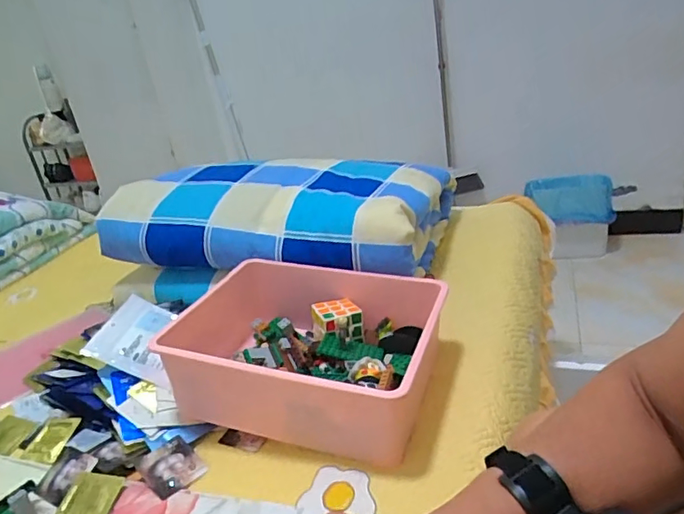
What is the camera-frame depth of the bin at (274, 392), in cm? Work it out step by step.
Edges: (150, 342), (420, 407)
True size across the line of sight ≈ 35.5 cm
Size in pixels = √((420 − 150)² + (407 − 342)²) = 278 px
Focal length ≈ 520 px
Depth = focal length × true size / size in pixels = 520 × 35.5 / 278 = 66.4 cm
